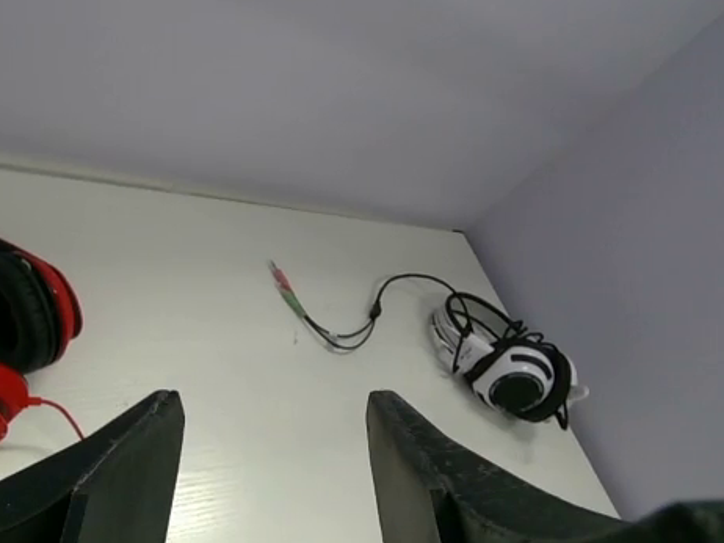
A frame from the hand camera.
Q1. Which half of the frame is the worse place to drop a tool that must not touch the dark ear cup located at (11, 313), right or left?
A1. left

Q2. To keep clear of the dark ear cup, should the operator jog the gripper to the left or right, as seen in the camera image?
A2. right

